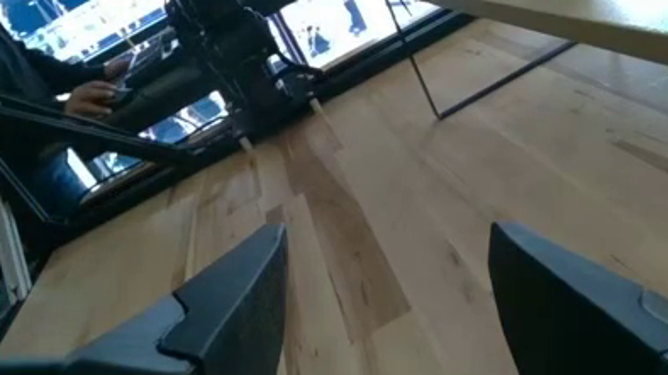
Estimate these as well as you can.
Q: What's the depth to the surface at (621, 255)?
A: 11.8 in.
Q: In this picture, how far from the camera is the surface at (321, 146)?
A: 24.4 in.
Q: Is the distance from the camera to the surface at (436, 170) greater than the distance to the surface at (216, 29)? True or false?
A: False.
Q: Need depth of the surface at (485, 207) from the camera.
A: 15.3 in.
